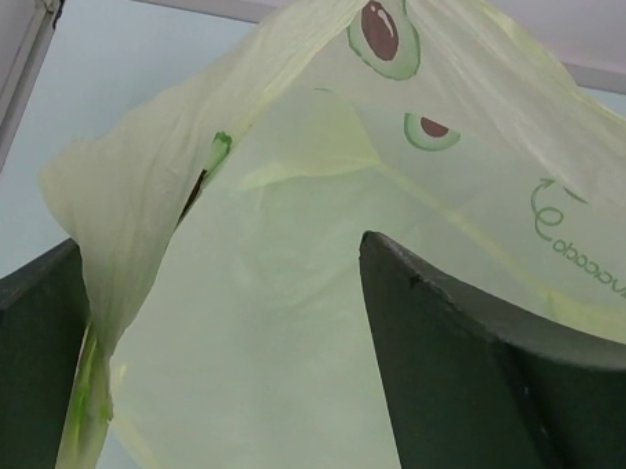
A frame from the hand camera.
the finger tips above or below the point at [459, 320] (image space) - Above.
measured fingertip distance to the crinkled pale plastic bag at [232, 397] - 0.26 m.
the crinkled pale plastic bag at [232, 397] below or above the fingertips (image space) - Below.
